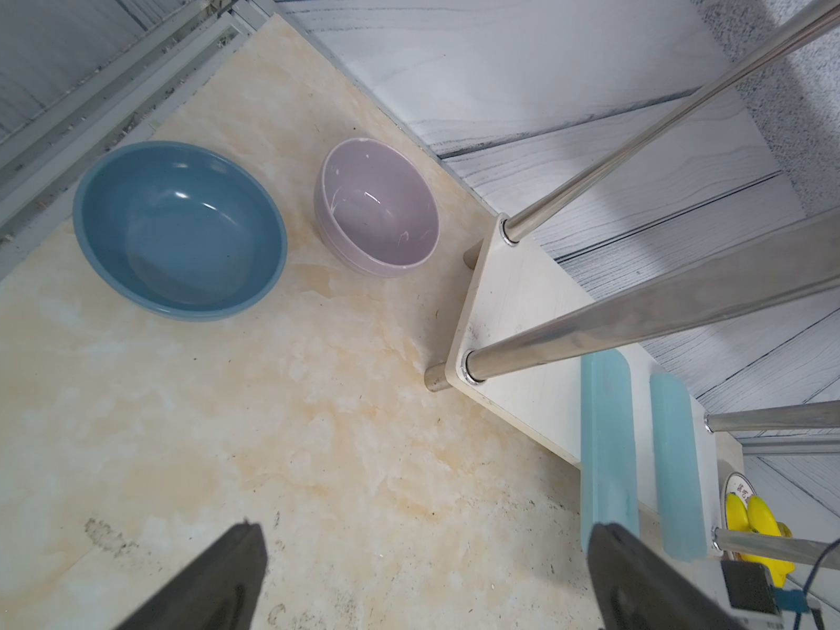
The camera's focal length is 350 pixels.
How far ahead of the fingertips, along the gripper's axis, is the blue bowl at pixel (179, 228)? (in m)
0.20 m.
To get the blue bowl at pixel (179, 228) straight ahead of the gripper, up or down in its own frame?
Up.
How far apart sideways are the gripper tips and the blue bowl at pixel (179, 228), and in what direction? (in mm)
Left: 173 mm.
